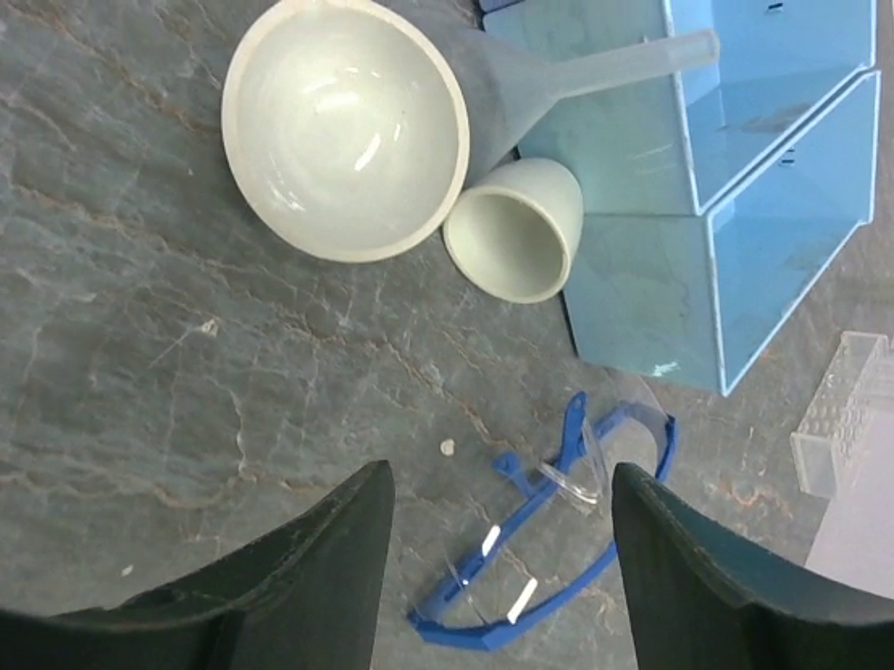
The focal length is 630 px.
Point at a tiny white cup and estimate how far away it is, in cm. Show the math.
Position in the image: (510, 233)
Edges: (485, 291), (551, 160)
Apparent span = √((551 − 485)² + (291 − 160)²) = 147 px
Actual span ≈ 5.0 cm
Depth = focal length × actual span ÷ apparent span = 630 × 5.0 ÷ 147 = 21.4 cm
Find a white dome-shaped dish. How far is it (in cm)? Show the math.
Position in the image: (346, 128)
Edges: (223, 131), (468, 131)
Apparent span = 468 − 223 = 245 px
Actual span ≈ 6.5 cm
Depth = focal length × actual span ÷ apparent span = 630 × 6.5 ÷ 245 = 16.7 cm
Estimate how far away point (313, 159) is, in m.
0.167
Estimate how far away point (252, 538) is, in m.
0.187
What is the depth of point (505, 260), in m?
0.224
